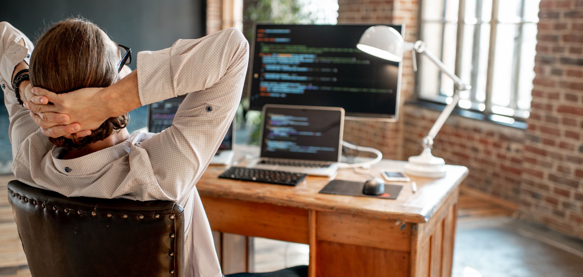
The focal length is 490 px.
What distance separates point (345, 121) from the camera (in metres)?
5.58

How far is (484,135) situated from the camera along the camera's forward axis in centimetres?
398

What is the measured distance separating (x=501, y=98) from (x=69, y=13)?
343 cm

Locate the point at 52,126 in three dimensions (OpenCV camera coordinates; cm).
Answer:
(-49, -2, 102)

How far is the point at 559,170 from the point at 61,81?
10.7 feet

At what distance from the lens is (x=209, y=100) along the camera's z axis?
1.06 metres

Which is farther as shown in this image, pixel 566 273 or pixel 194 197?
pixel 566 273

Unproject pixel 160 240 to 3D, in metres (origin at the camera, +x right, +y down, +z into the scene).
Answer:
(-0.26, 0.20, 0.99)

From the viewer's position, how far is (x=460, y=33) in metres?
4.33

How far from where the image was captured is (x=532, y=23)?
367 centimetres

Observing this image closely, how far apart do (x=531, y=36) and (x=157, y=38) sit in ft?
9.78

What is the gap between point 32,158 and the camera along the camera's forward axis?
111 cm

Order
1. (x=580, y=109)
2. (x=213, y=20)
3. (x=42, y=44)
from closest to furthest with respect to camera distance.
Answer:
(x=42, y=44), (x=580, y=109), (x=213, y=20)

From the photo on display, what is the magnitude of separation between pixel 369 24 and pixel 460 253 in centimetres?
157

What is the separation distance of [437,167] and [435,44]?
3049 mm

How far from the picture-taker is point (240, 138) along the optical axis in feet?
21.7

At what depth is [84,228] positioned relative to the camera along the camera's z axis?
0.99m

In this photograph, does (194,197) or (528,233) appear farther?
(528,233)

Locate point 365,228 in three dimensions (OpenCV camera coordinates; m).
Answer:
(0.24, 0.28, 1.57)

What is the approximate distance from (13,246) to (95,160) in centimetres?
245

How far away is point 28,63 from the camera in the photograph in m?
1.31

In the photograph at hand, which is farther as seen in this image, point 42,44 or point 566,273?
point 566,273

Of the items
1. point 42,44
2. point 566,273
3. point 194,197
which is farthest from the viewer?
point 566,273
